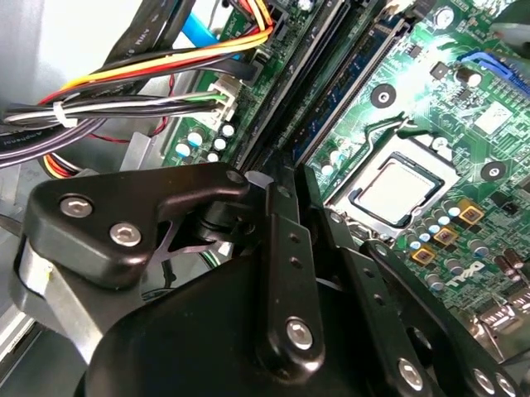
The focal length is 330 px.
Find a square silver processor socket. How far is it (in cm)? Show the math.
Location: (402, 178)
Endpoints: (361, 223), (429, 148)
Size in pixels = sqrt((429 - 361)**2 + (223 - 148)**2) = 101 px
Physical size ~ 5.5 cm
Distance = focal length * physical size / size in pixels = 330 * 5.5 / 101 = 18.0 cm
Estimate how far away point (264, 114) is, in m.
0.147
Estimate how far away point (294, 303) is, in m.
0.073
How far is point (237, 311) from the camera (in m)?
0.073
